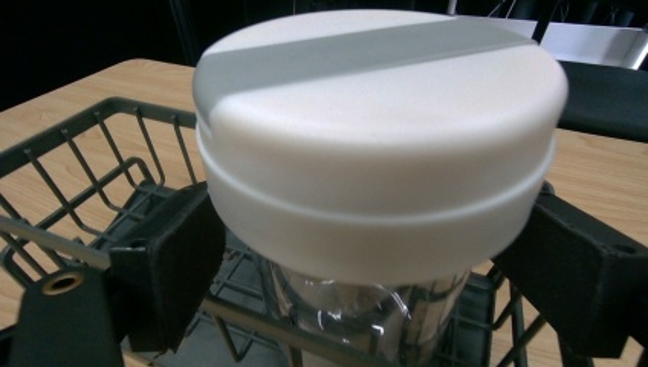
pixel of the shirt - Not found
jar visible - 1
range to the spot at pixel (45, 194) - 28.3 centimetres
